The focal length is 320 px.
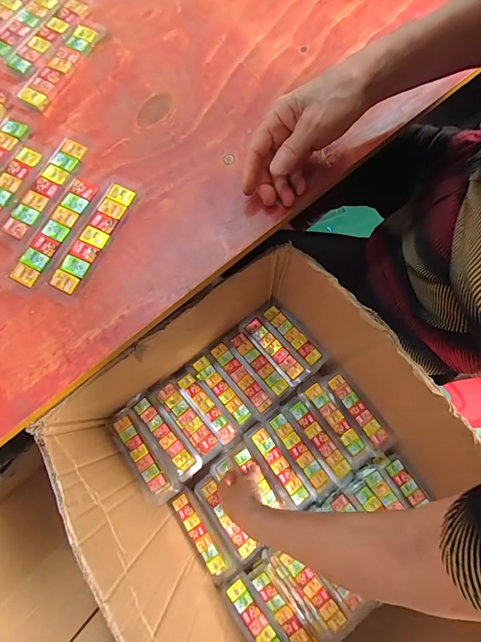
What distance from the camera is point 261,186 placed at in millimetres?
307

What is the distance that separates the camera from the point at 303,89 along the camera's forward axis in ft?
0.85

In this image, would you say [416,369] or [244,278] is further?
[244,278]

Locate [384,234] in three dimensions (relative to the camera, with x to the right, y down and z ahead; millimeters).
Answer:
(212, -127, 467)

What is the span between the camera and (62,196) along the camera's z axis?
321 mm

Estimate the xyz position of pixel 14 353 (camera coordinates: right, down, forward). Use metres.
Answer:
(-0.209, 0.030, 0.292)

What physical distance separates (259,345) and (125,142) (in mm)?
343

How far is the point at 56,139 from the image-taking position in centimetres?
34.7

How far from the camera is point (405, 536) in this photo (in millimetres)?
246

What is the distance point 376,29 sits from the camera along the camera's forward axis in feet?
1.21

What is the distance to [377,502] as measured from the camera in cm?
50.2

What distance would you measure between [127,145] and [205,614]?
598 millimetres

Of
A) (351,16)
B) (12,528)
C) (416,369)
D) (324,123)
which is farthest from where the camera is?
(12,528)

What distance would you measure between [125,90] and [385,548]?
0.52 meters

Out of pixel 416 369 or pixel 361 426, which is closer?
pixel 416 369

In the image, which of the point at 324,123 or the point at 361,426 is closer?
the point at 324,123

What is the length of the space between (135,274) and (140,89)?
8.81 inches

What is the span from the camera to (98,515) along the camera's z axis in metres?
0.36

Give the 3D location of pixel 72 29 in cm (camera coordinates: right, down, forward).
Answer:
(-20.1, -34.8, 37.8)

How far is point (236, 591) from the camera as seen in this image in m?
0.47

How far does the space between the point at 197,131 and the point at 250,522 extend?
17.49 inches

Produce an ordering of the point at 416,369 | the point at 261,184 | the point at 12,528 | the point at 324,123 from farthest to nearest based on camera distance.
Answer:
1. the point at 12,528
2. the point at 416,369
3. the point at 261,184
4. the point at 324,123

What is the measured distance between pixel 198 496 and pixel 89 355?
0.35 metres
